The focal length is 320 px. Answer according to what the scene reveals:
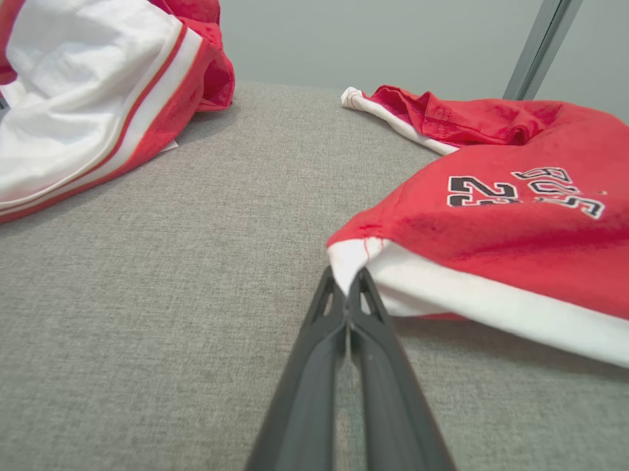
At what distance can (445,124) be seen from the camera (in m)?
0.23

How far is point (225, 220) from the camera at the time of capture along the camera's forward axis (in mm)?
174

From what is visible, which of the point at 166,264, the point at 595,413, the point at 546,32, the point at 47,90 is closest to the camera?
the point at 595,413

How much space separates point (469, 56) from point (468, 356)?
0.60 meters

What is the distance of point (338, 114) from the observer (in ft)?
0.90

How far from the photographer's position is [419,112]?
24.4cm

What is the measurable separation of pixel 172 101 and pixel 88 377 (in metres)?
0.16

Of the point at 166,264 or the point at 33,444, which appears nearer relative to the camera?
the point at 33,444

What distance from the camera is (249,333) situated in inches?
5.09

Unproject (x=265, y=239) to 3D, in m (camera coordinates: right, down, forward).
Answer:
(-0.024, 0.002, 0.164)

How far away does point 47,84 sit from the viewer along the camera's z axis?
7.60 inches

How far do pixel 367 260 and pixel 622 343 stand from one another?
106 mm

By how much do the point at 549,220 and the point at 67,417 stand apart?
18.2 centimetres

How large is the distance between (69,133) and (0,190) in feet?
0.14

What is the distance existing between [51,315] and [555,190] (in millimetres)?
216

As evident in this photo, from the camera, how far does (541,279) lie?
0.11 m

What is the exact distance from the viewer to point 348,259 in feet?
0.32

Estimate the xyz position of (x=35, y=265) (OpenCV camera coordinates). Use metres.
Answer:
(-0.126, 0.014, 0.155)

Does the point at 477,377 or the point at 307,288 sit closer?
the point at 477,377

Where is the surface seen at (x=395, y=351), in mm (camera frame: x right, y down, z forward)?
(17, 25, 66)

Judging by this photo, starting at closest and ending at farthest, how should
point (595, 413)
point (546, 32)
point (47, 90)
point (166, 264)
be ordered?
point (595, 413) < point (166, 264) < point (47, 90) < point (546, 32)

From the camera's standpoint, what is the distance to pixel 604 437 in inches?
3.89
